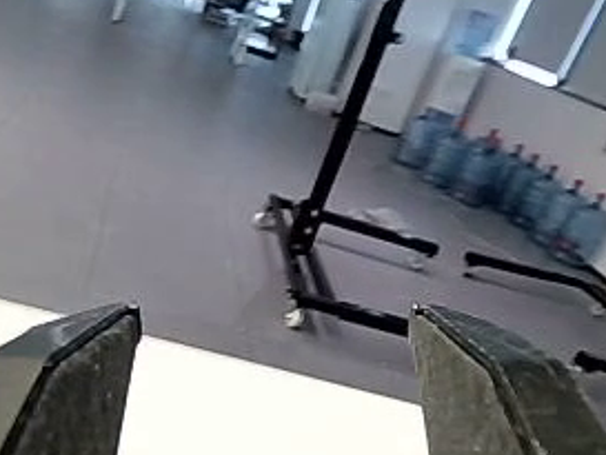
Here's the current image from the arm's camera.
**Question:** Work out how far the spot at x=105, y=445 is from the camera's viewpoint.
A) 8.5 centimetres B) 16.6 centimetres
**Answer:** A)

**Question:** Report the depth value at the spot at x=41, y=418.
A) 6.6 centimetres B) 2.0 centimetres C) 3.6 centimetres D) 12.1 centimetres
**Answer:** A)

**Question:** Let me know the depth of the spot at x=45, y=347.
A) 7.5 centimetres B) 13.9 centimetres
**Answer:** A)

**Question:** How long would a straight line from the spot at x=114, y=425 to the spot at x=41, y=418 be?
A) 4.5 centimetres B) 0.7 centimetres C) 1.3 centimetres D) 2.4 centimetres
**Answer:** D)

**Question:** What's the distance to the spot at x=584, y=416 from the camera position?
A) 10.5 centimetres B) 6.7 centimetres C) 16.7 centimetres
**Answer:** B)

